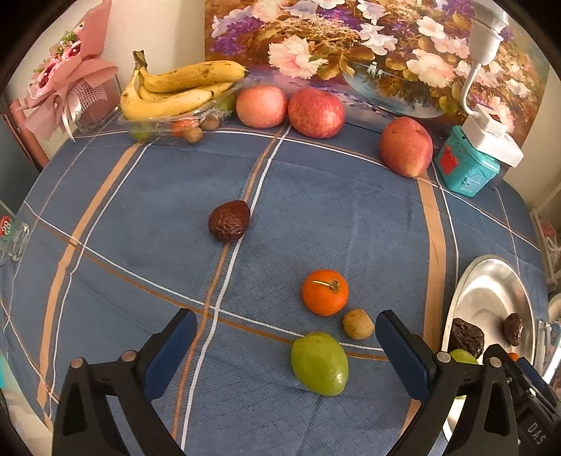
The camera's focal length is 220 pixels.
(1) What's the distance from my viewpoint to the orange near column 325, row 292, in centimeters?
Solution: ~14.7 cm
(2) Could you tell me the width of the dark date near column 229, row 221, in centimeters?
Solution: ~3.8 cm
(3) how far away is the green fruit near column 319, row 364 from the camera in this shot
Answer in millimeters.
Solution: ~123 mm
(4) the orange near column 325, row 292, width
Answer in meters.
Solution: ~0.036 m
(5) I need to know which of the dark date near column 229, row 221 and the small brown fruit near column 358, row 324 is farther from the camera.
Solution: the dark date
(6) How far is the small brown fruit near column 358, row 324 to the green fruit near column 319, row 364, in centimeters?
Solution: ~4.3 cm
